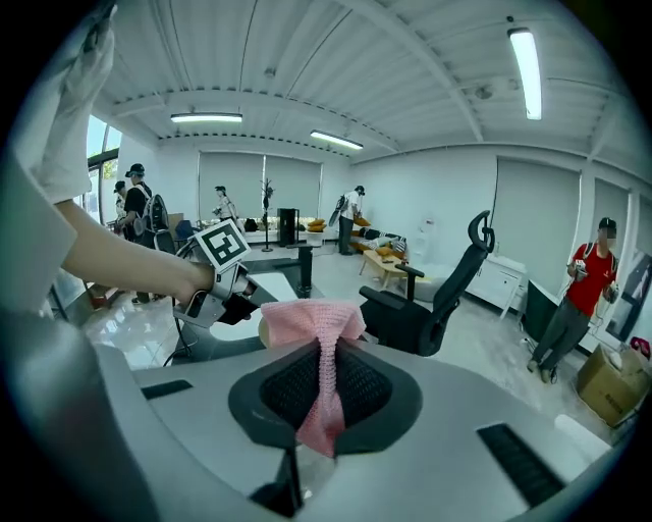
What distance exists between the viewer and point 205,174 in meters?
2.95

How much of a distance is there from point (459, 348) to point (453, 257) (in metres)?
1.94

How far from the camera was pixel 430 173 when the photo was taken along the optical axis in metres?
2.66

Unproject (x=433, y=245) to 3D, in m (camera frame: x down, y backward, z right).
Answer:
(-0.347, -2.801, 2.132)

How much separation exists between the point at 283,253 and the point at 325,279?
163.8 cm

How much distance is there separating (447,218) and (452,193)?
1.686ft

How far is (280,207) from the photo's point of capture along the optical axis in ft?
13.74

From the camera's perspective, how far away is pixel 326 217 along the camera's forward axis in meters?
4.88

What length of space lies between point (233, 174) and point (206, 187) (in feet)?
2.56

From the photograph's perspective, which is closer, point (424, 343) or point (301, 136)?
point (424, 343)

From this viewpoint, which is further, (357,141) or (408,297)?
(357,141)

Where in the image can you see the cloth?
(310,324)

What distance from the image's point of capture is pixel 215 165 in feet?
9.82

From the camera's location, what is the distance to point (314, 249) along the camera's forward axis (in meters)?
4.24

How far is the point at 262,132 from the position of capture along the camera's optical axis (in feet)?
9.19

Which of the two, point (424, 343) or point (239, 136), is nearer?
point (424, 343)

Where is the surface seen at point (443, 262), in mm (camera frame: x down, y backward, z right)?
(8, -2656, 2271)

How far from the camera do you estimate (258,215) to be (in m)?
4.00
